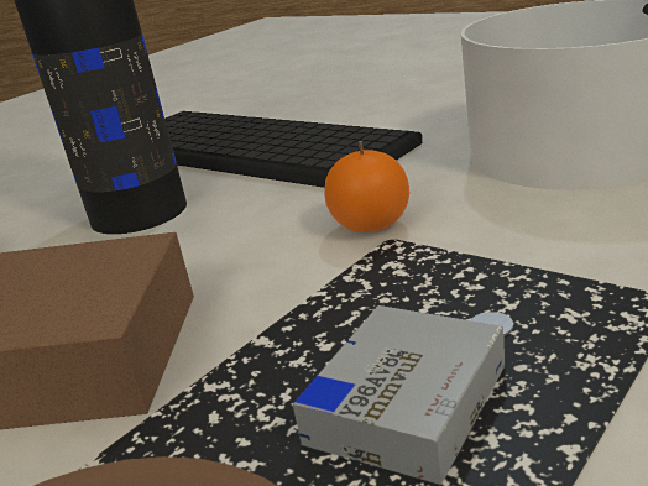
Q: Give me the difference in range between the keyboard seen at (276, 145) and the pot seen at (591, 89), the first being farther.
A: 20.8 cm
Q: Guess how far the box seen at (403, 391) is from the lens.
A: 32.6 cm
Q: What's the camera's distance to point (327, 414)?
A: 32.3 cm
